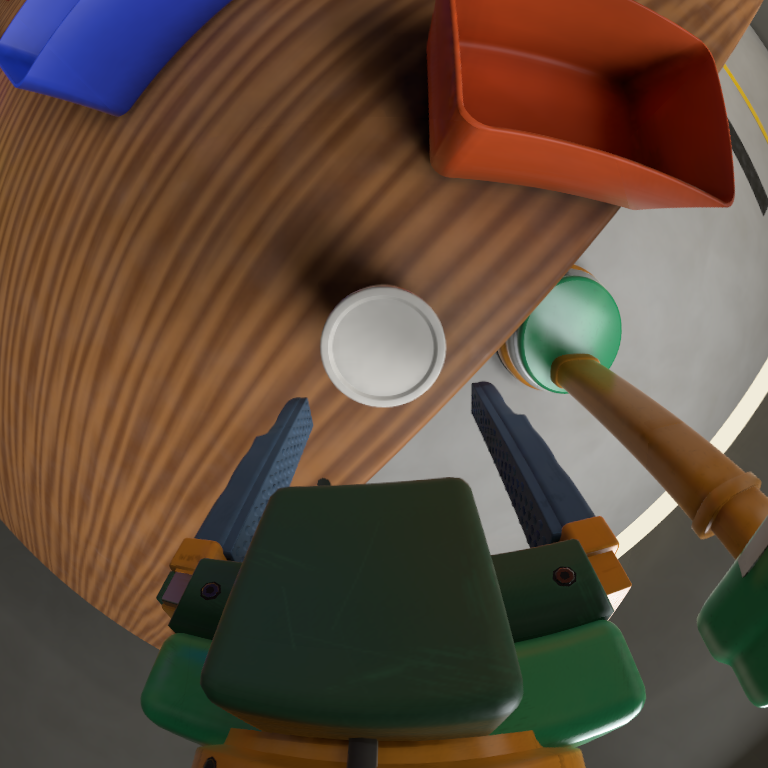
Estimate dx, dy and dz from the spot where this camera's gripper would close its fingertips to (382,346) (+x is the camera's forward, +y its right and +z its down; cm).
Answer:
(2.4, -0.4, -3.2)

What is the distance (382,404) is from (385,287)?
69 mm

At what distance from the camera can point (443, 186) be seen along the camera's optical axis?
0.216 m

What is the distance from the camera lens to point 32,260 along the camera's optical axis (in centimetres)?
22.4

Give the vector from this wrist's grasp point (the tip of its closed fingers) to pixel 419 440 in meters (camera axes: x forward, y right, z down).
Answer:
(1.041, 0.125, 0.193)

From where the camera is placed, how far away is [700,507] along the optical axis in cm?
31.8

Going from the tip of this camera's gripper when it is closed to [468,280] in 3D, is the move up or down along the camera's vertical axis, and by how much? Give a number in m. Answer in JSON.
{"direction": "up", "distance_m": 0.088}

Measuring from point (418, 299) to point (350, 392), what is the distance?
6.8cm

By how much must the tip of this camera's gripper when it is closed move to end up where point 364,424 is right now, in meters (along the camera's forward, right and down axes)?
(0.122, -0.020, 0.024)

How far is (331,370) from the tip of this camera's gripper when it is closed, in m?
0.048

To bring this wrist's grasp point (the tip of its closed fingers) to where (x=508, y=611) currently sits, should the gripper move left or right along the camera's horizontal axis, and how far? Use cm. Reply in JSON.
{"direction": "right", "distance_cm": 1.8}

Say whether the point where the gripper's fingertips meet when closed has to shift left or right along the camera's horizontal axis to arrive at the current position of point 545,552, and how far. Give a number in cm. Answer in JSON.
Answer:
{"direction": "right", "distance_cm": 2.8}

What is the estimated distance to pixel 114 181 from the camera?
204 millimetres

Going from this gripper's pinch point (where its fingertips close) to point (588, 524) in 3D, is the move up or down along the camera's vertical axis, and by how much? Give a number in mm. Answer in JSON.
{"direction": "down", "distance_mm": 24}

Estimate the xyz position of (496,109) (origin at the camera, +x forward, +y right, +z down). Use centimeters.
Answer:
(18.7, 8.5, -20.6)

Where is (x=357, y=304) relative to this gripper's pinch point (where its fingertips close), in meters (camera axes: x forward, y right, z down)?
(0.015, -0.018, -0.054)

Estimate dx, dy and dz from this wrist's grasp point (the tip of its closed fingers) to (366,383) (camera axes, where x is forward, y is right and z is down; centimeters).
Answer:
(3.3, -1.3, -1.1)

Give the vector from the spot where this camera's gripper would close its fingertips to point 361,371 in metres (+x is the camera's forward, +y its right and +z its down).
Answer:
(0.030, -0.016, -0.018)

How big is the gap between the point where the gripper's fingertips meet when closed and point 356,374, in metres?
0.040

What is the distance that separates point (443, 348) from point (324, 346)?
6.8 cm
